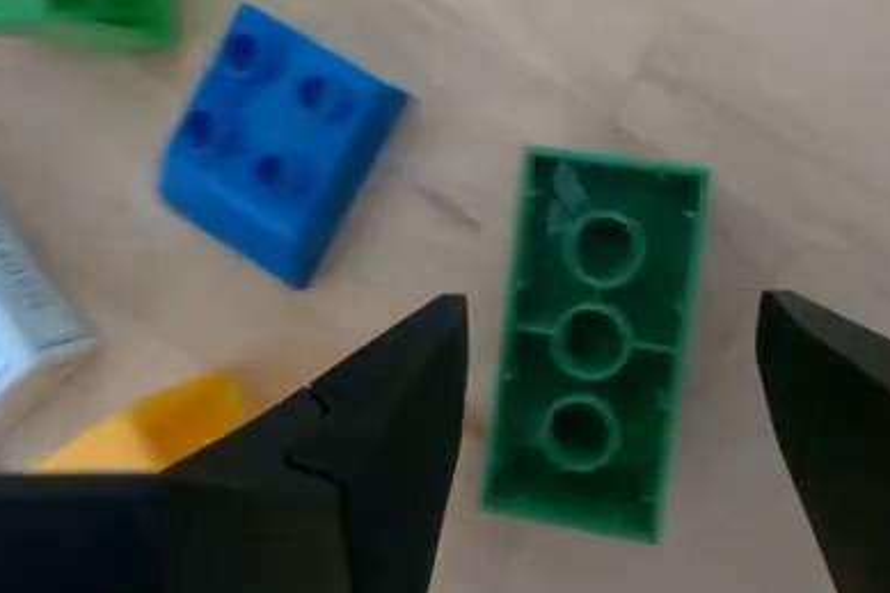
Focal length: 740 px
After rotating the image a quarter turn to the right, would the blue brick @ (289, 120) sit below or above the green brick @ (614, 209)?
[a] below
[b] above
b
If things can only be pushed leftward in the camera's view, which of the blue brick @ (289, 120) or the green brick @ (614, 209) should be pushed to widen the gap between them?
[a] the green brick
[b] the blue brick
b
